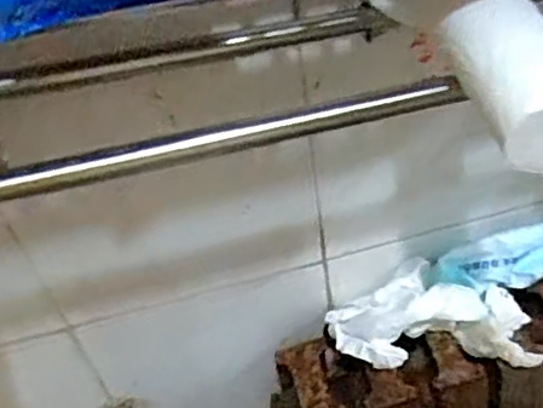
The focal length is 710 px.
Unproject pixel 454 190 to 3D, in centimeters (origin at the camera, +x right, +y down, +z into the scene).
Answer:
(15.3, -1.1, 57.8)

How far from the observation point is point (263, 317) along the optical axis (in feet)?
2.172

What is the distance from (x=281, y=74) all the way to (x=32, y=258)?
8.47 inches

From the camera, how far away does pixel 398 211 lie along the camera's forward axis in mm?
574

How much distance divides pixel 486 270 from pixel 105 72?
342 millimetres

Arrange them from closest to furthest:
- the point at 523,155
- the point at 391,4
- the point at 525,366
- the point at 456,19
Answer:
the point at 523,155 < the point at 456,19 < the point at 391,4 < the point at 525,366

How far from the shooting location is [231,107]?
0.475 m

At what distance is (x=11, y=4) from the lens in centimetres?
27.6

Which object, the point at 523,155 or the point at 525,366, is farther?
the point at 525,366

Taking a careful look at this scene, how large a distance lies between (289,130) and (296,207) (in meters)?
0.204

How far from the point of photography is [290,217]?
1.785ft

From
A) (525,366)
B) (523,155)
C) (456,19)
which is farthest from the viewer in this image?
(525,366)

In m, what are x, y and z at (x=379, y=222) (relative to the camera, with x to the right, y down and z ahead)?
(0.089, 0.015, 0.573)

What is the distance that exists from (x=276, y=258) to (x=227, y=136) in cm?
24.7

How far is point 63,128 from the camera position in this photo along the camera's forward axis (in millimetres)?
496

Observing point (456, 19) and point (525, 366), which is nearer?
point (456, 19)

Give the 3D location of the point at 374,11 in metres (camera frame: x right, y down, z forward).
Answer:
(0.056, -0.103, 0.380)

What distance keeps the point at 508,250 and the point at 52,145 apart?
35.1 cm

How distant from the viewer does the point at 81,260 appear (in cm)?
53.1

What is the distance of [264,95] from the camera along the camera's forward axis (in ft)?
1.530

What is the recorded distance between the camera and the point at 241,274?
22.71 inches

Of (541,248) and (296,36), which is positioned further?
(541,248)

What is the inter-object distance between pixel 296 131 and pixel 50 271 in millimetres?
263
